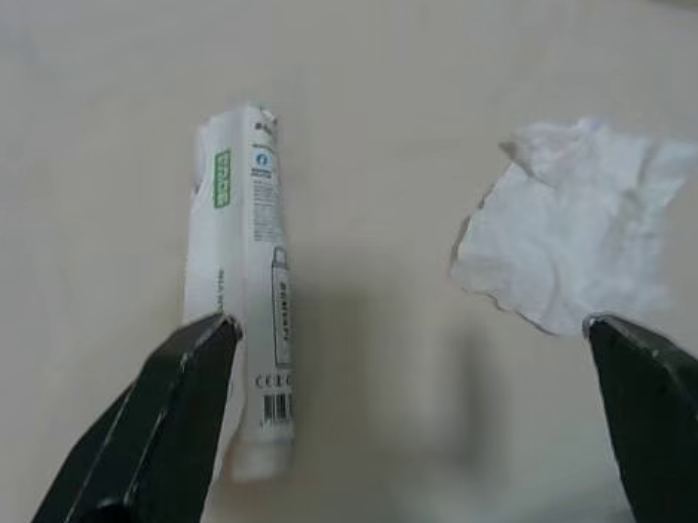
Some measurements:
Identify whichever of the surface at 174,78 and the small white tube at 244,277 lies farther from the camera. The surface at 174,78
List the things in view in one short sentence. A white packet with printed text and a barcode, a crumpled white piece of paper or tissue, and two dark gripper fingers are on or above a pale surface.
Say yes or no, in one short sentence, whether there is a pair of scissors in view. No, there are no scissors in view.
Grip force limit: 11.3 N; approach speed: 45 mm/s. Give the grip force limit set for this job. 11.3 N
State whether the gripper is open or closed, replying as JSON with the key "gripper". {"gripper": "open"}
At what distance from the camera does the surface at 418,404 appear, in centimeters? 25.2 cm
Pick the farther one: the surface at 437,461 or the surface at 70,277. The surface at 70,277
